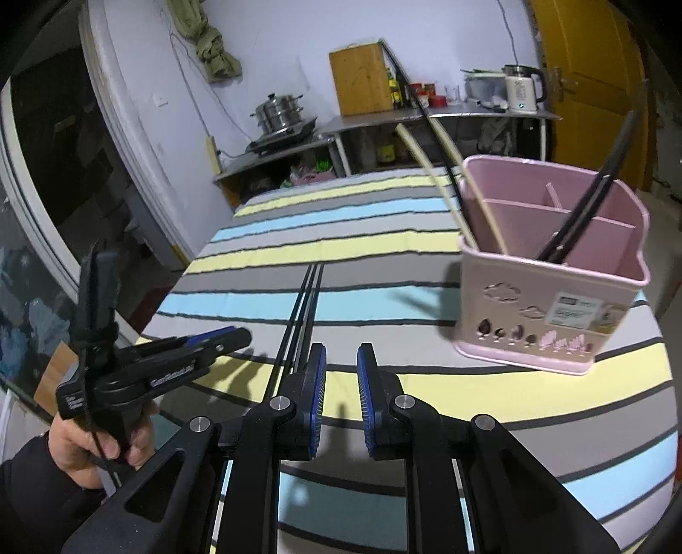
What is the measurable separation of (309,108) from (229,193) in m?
0.731

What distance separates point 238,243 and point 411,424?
0.489 metres

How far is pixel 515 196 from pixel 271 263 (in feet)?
1.116

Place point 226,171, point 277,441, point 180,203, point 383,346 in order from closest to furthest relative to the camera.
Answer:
point 277,441
point 383,346
point 180,203
point 226,171

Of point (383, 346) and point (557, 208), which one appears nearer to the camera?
point (557, 208)

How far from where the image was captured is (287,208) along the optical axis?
0.540 meters

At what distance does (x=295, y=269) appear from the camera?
368 millimetres

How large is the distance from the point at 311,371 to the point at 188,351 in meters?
0.114

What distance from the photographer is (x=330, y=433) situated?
0.627 feet

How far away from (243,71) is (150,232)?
1.370 meters

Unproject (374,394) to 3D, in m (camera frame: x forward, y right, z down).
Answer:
(0.083, 0.012, 0.037)

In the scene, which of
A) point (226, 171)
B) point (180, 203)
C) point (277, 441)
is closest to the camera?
point (277, 441)

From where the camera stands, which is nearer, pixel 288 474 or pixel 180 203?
pixel 288 474

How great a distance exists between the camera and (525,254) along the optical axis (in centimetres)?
15.9

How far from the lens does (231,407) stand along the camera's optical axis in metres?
0.233

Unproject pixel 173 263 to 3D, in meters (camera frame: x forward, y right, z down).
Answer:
(1.841, -1.350, -0.181)

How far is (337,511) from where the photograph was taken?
140mm

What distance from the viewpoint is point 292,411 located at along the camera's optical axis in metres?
0.073

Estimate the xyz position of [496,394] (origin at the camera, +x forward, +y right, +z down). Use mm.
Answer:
(170, 127, 87)

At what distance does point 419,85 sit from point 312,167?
0.800 metres

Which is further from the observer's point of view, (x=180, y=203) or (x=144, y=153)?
(x=180, y=203)

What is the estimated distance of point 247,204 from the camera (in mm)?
647

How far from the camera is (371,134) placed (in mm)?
1295
